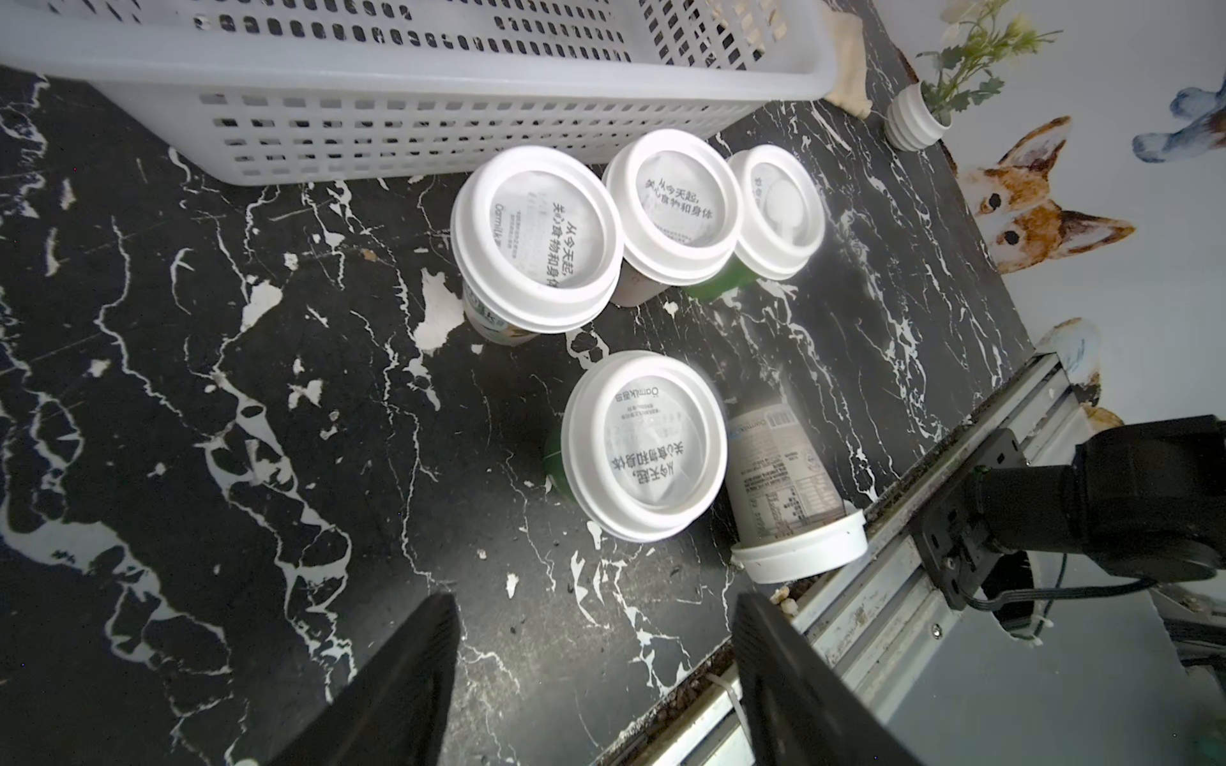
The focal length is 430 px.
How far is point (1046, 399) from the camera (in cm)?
49.4
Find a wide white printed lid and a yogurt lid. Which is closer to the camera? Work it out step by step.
Wide white printed lid: pixel (538, 243), depth ≈ 17.5 cm
Yogurt lid: pixel (785, 216), depth ≈ 24.7 cm
Depths: 17.5 < 24.7
Closer: wide white printed lid
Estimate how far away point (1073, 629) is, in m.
0.403
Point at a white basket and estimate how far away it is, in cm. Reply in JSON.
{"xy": [291, 91], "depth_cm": 11.7}
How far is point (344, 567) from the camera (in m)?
0.178
